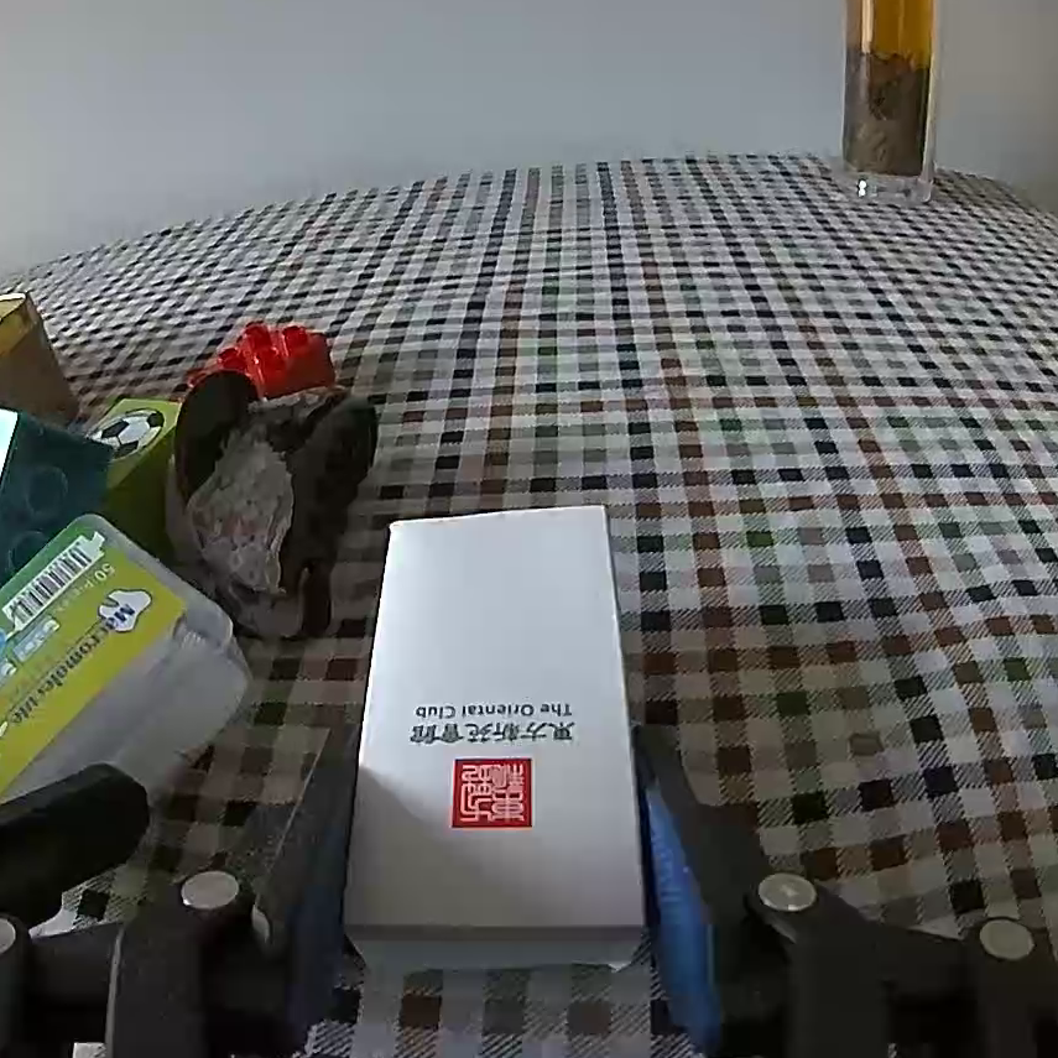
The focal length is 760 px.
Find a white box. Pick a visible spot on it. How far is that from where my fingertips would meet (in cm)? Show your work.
Where the fingertips would meet: at (498, 757), depth ≈ 12.9 cm
White box: at (493, 822), depth ≈ 9.9 cm
Ahead = object depth - fingertip depth = 9.9 - 12.9 = -3.0 cm
Right of the fingertips ≈ -0.1 cm
Down from the fingertips ≈ 0.1 cm
Straight-line distance = sqrt(ahead^2 + right^2 + down^2) = sqrt((-3.0)^2 + (-0.1)^2 + 0.1^2) = 3.0 cm
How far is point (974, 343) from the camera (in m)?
0.239
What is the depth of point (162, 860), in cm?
13.0
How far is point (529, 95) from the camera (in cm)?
40.0
